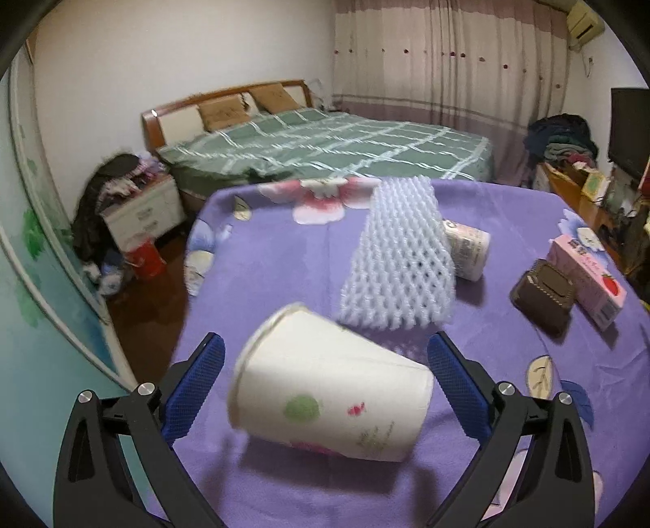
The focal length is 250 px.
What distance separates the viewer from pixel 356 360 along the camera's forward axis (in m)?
0.105

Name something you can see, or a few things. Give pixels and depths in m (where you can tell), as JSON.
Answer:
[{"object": "white paper cup", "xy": [328, 390], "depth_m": 0.094}, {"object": "bed", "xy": [325, 142], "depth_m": 1.340}, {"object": "white foam net", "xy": [399, 252]}, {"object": "pink carton", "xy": [586, 278]}, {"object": "brown tray", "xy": [542, 295]}, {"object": "purple flowered cloth", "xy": [284, 268], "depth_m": 0.238}]

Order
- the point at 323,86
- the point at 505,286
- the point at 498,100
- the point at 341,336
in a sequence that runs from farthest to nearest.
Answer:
the point at 323,86 > the point at 498,100 > the point at 505,286 > the point at 341,336

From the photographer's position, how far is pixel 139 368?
3.057 feet

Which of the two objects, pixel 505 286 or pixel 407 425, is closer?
pixel 407 425

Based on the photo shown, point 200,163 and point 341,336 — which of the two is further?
point 200,163

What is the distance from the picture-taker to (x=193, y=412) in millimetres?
72

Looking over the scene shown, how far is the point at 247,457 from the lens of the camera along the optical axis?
0.110m

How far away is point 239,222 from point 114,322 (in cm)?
150.4

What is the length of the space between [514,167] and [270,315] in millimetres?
3008

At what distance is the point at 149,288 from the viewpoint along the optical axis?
1346 millimetres

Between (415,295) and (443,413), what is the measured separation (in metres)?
0.082

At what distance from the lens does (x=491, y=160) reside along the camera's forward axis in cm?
134.0

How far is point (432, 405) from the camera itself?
0.420 feet

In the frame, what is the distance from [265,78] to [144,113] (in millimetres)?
1338

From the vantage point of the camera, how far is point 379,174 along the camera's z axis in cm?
85.2

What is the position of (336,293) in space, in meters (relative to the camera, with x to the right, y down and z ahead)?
(0.012, 0.021, 0.209)

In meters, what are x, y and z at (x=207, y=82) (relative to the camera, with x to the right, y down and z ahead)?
(-1.036, -1.673, 1.613)
